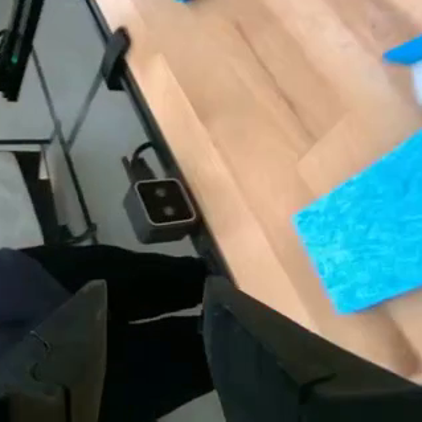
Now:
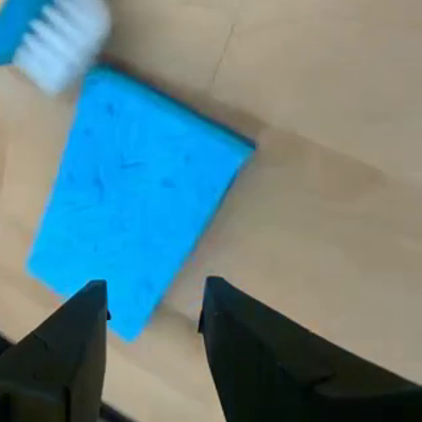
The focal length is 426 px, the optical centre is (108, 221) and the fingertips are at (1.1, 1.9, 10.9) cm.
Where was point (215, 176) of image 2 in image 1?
out of view
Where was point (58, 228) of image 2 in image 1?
[345, 202]
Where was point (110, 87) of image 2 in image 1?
out of view
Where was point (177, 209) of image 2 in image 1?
out of view
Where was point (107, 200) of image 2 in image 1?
[405, 201]
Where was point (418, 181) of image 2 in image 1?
out of view
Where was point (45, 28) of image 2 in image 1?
out of view
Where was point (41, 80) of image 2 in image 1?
out of view
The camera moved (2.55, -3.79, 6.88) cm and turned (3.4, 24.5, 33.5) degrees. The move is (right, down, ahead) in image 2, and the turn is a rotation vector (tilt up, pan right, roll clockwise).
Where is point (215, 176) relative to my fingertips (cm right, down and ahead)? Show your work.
In image 1: out of view, so can't triangulate
Estimated depth ≈ 14.3 cm
Right of the camera = (x - centre x) * depth / focal length = (215 - 108) * 14.3 / 426 = 3.6 cm
Down from the camera = (y - centre y) * depth / focal length = (176 - 221) * 14.3 / 426 = -1.5 cm
From the fingertips = (right, down, depth) - fingertips = (3.6, -1.5, 14.3) - (1.1, 1.9, 10.9) = (2.5, -3.4, 3.4) cm
Between the fingers? no
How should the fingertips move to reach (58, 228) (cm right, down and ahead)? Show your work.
In image 1: (345, 202)
Lens distortion: small
With the camera's turn undone = (345, 202) rotated by (-3.4, -24.5, -33.5) degrees = (115, 163)
Parallax in y = 163 - 228 = -65 px
Pixels from centre = 163 - 221 = -58 px
Depth = (focal length * move down - pixels from centre * move ahead) / parallax = (426 * (-3.79) - (-58) * 6.88) / (-65) = (-1614.54 - (-399.04)) / (-65) = -1215.5 / (-65) = 18.7 cm
Right of the camera = (x - centre x) * depth / focal length = (58 - 108) * 18.7 / 426 = -2.2 cm
Down from the camera = (y - centre y) * depth / focal length = (228 - 221) * 18.7 / 426 = 0.3 cm
From the fingertips = (right, down, depth) - fingertips = (-2.2, 0.3, 18.7) - (1.1, 1.9, 10.9) = (-3.3, -1.6, 7.8) cm
Between the fingers? no
